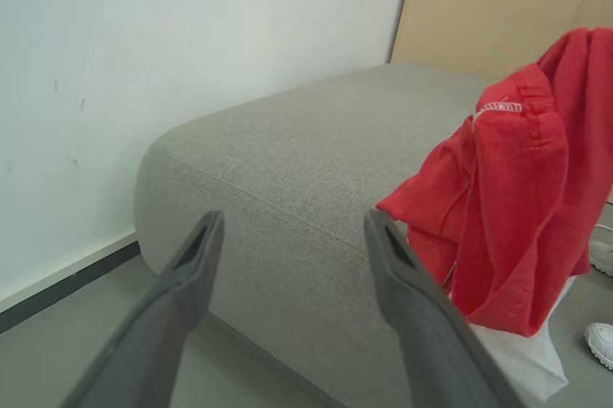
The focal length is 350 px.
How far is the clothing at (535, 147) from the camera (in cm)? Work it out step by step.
Actual size ≈ 10.3 cm
Opposite edges: (480, 96), (601, 209)
Apparent size = √((601 − 480)² + (209 − 96)²) = 166 px
Distance from the camera = focal length × actual size ÷ apparent size = 350 × 10.3 ÷ 166 = 21.7 cm
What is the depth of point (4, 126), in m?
0.462
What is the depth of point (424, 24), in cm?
116.8
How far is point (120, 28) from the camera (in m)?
0.541
